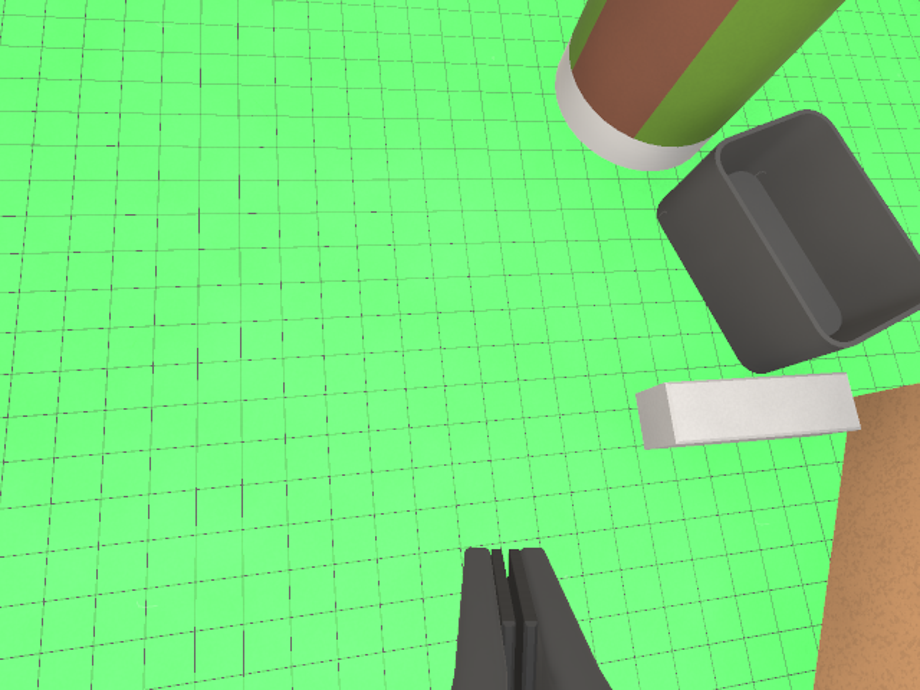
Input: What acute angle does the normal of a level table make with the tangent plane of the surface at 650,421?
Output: 0 degrees
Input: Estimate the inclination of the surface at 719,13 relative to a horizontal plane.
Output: 90 degrees
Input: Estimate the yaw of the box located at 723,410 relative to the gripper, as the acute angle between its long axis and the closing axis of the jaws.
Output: 5 degrees
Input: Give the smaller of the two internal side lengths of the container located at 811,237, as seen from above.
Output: 0.045 metres
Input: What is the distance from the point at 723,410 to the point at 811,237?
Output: 0.084 metres
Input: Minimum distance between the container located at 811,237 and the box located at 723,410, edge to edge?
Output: 0.004 metres
